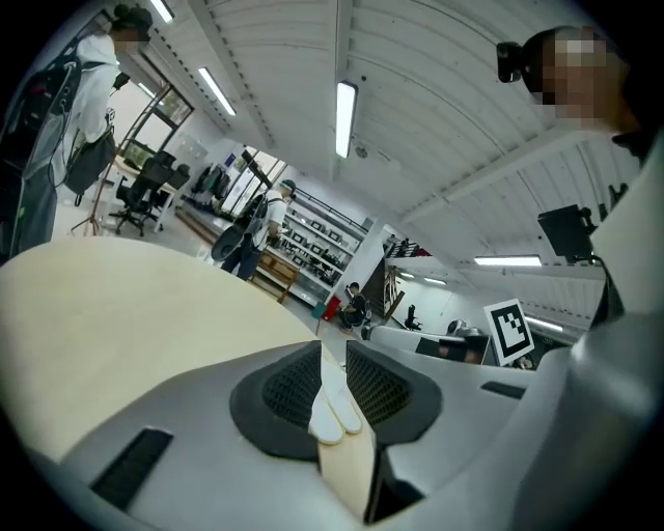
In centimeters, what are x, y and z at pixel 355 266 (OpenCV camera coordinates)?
(45.9, 4.0, 324.8)

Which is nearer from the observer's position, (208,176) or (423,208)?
(423,208)

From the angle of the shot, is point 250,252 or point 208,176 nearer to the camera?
point 250,252

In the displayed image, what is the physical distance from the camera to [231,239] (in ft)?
5.252

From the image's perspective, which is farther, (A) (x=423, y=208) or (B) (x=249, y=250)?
(A) (x=423, y=208)

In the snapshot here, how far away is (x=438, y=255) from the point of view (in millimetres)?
3688

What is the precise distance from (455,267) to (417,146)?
134.58 inches

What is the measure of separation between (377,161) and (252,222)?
219.2cm

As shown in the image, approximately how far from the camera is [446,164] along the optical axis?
5.093ft

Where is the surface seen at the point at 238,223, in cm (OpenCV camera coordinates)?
(-111.1, -47.5, 164.1)

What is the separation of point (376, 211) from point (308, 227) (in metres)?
1.716

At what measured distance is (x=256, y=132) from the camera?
9.737ft

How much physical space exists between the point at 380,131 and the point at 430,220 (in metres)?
2.080

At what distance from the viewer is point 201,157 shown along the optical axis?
2.974 m

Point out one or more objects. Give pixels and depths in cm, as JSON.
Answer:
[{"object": "slippers", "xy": [334, 410], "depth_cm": 31.7}]

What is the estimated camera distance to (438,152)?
1485 mm

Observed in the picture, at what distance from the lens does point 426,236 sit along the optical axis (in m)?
3.640

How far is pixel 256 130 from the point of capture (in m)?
2.891
